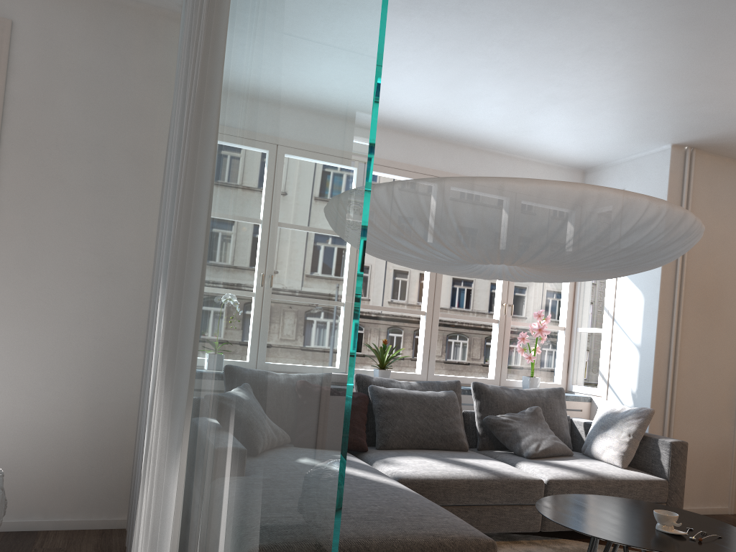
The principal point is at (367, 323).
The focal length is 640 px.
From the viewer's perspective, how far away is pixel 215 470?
166 cm

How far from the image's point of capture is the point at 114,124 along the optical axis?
335cm

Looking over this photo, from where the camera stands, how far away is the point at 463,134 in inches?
196

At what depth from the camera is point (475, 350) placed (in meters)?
53.3

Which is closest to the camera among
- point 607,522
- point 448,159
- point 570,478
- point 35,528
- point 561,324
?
point 607,522

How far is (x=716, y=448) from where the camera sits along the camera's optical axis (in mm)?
4990

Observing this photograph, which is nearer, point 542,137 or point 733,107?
point 733,107

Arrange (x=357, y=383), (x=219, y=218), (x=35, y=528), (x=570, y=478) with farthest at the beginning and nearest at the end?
(x=357, y=383)
(x=570, y=478)
(x=35, y=528)
(x=219, y=218)

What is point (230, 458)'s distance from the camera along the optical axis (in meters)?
1.48

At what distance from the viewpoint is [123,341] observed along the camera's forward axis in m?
3.38

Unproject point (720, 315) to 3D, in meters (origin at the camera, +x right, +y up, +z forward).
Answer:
(2.77, 0.07, 4.99)

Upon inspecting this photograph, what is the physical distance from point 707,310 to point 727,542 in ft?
9.69

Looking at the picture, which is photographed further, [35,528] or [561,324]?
[561,324]

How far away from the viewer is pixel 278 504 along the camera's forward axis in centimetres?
105

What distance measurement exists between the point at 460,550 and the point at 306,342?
1654 millimetres

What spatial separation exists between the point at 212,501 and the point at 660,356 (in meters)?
4.05

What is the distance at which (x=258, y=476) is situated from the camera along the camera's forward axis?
1.20 metres

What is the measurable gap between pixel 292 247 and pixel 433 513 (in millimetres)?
1796

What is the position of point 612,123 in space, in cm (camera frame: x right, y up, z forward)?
(171, 141, 447)

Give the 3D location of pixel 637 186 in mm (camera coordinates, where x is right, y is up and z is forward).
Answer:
(2149, 1093, 5060)

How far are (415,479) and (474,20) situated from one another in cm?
240

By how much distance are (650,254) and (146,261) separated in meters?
2.49

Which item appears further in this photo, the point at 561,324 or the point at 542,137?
the point at 561,324
